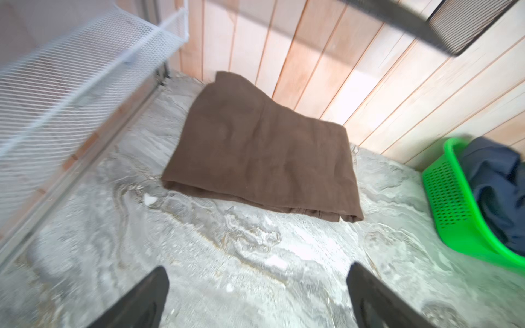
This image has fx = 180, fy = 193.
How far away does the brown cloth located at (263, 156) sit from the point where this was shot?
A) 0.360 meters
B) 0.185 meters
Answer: A
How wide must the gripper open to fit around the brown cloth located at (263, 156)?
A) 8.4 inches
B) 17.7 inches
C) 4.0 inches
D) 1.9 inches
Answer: A
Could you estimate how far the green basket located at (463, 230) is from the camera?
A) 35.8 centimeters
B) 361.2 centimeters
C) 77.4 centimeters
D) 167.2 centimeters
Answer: A
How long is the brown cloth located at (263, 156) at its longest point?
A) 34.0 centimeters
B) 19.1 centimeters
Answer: A
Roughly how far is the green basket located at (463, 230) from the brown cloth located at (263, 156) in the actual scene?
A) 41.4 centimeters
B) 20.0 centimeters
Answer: A
